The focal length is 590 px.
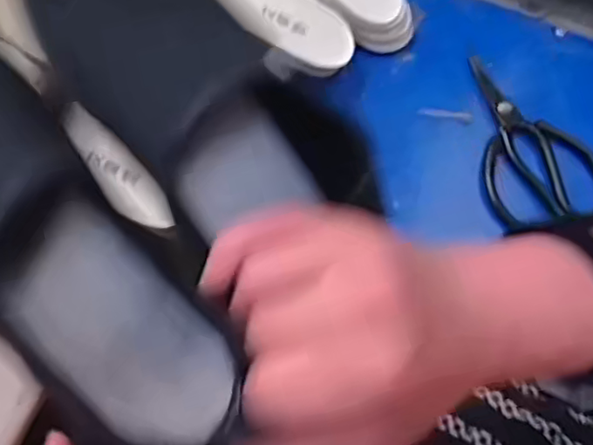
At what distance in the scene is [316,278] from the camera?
19.9cm

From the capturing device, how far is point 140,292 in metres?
0.259

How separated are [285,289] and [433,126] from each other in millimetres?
386

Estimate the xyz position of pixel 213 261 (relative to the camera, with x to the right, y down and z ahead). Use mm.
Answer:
(-31, 13, 218)

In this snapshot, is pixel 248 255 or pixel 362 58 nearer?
pixel 248 255

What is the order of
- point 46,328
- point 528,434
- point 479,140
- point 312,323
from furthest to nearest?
1. point 479,140
2. point 528,434
3. point 46,328
4. point 312,323

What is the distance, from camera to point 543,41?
59.0cm

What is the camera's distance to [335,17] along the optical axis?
52.6 centimetres

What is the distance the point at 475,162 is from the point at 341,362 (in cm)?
38.4

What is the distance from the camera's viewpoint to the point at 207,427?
0.834 feet

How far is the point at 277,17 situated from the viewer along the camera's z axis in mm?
506

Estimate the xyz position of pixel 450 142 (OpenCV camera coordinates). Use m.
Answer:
(0.134, -0.073, 0.544)

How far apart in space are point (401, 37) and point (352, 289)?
0.425 metres

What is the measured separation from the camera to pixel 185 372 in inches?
10.14

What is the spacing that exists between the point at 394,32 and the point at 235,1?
15.8cm

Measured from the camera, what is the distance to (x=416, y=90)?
22.14 inches

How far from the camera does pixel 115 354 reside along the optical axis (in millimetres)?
250

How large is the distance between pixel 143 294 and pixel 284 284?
3.33 inches

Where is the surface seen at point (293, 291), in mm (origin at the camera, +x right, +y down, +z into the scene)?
(-2, 22, 202)

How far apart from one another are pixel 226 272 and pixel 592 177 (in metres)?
0.430

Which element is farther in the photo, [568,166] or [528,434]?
[568,166]

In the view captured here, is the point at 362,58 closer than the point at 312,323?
No

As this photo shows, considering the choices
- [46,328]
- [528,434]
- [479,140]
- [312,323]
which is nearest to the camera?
[312,323]
